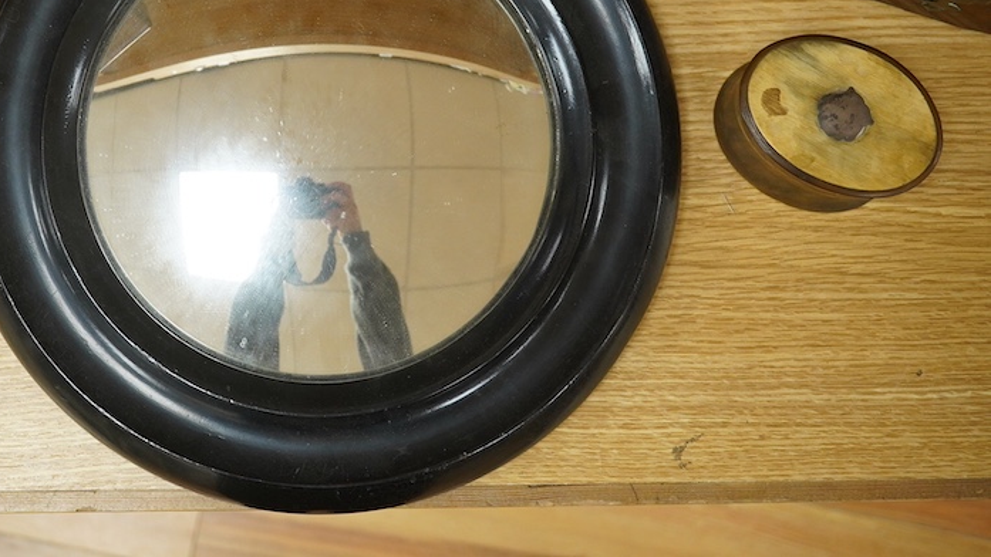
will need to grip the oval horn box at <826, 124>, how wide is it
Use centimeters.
10.2 centimeters.
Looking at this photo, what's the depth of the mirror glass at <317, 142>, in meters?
0.752 meters.
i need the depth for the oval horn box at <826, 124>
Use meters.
0.761 meters.
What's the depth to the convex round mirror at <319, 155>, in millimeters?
750 millimeters.
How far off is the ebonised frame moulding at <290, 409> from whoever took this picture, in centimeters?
72.4 centimeters.
